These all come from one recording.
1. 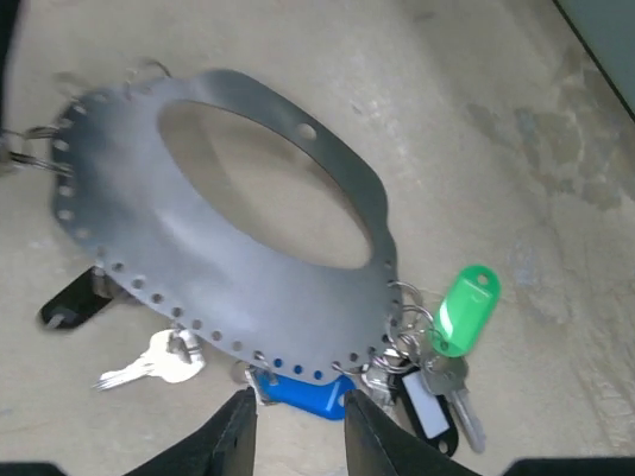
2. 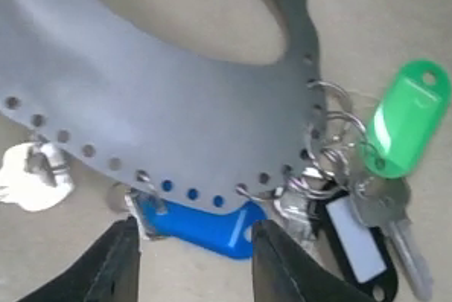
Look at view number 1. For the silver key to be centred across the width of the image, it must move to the left.
